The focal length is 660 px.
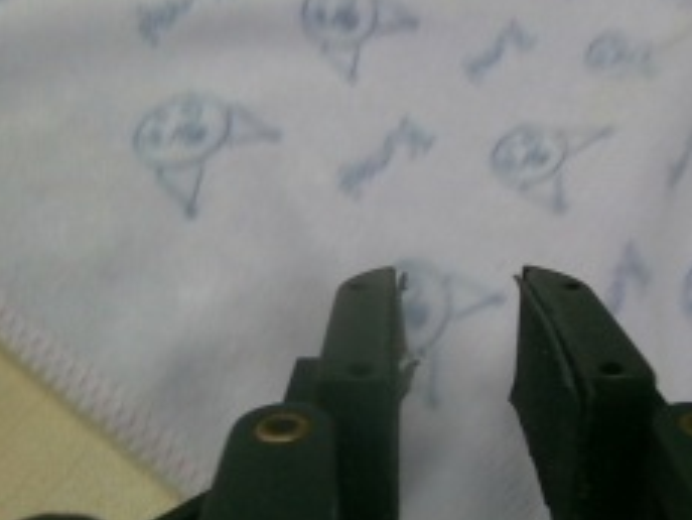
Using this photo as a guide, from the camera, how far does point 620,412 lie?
0.07 meters

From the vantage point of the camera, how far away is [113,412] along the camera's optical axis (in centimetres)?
11.6

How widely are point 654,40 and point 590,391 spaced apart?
174mm

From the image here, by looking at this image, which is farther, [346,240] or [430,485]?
[346,240]

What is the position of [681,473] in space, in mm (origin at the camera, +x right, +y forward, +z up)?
(32, 60, -21)

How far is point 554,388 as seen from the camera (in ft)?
0.27

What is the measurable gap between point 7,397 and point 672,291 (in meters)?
0.15

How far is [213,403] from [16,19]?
11.5 cm

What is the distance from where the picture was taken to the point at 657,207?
0.560 feet

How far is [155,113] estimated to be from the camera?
15.3cm

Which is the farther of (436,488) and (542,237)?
(542,237)

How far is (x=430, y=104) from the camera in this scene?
17.4 centimetres

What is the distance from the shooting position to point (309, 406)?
7.3 centimetres

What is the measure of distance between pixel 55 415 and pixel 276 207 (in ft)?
0.19

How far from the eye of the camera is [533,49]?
0.631ft

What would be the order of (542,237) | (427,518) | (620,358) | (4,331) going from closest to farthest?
(620,358), (427,518), (4,331), (542,237)

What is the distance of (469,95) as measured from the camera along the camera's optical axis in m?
0.18

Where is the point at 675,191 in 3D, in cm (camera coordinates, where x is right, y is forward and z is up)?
(9.1, 17.5, 1.9)

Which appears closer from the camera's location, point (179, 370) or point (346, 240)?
point (179, 370)

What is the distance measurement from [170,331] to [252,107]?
6.8 cm

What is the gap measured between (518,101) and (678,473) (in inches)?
5.39

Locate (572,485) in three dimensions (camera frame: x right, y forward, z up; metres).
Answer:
(0.026, 0.073, -0.026)

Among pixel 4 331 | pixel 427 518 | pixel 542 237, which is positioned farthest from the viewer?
pixel 542 237
